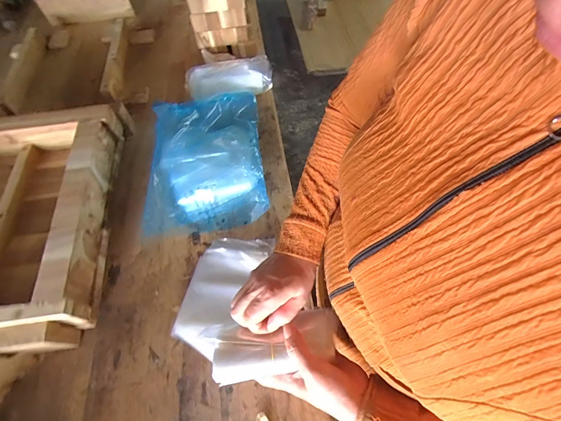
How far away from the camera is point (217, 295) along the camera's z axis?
49.1 cm

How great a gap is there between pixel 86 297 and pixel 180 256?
0.151 m

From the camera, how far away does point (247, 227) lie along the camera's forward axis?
1.825ft

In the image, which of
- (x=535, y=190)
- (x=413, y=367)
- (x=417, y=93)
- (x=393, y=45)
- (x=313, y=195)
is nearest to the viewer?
(x=535, y=190)

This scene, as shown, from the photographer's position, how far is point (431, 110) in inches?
8.01

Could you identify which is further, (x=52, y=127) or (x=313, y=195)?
(x=52, y=127)

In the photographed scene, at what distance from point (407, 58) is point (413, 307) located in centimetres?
18.3

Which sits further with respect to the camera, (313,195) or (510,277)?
(313,195)

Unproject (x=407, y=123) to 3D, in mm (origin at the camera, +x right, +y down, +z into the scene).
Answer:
(95, -65, 223)

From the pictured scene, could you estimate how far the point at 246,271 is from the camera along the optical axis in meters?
0.510

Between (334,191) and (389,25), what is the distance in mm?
187

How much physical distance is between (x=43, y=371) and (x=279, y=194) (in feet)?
1.542

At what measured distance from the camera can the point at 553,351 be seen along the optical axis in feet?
0.444

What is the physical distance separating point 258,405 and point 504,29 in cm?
48.1

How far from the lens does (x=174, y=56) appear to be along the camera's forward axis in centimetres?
87.3

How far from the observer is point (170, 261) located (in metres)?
0.533

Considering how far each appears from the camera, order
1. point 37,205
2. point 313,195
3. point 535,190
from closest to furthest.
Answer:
point 535,190, point 313,195, point 37,205

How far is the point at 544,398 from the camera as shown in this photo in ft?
0.453

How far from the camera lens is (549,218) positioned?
0.139 metres

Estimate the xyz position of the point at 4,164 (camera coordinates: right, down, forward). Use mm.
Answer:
(-556, -94, 605)

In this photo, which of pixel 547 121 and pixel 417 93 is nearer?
pixel 547 121

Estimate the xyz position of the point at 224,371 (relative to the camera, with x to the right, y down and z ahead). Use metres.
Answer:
(-0.065, 0.186, 0.346)

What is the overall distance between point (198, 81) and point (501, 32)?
649mm
